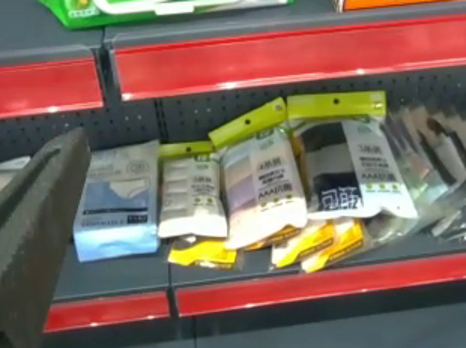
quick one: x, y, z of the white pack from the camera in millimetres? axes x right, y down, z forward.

-64, 65, 710

